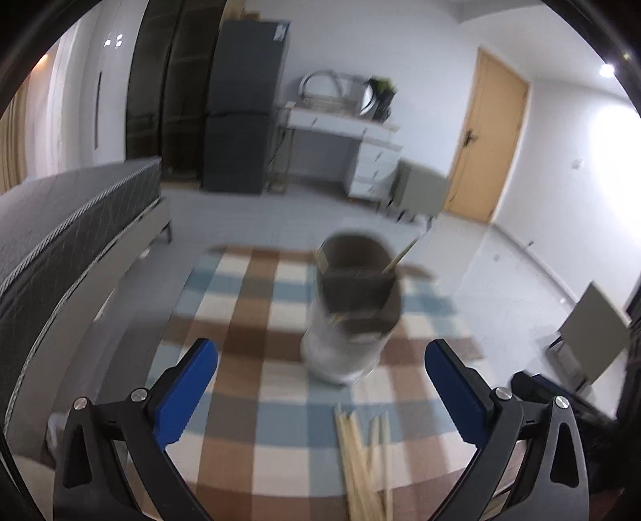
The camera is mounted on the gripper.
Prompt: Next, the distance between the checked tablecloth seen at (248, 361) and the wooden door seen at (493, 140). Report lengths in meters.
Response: The estimated distance from the wooden door seen at (493, 140) to the checked tablecloth seen at (248, 361) is 3.20m.

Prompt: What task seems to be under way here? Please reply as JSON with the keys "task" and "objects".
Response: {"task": "probably putting thin wooden sticks into a container", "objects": ["thin wooden sticks", "white container"]}

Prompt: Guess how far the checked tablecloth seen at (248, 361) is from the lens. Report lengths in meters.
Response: The distance from the camera to the checked tablecloth seen at (248, 361) comes out to 0.33m.

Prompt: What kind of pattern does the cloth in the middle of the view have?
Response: It has a checked pattern of brown, blue and cream squares.

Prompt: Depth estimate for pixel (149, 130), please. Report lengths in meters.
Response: The picture puts pixel (149, 130) at a depth of 1.39m.

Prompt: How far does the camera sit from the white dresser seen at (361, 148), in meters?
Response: The white dresser seen at (361, 148) lies at roughly 1.71m from the camera.

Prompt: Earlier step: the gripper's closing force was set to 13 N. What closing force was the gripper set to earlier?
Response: It was set to 13 N.

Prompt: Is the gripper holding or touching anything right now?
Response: No, its jaws are open and nothing is between them.

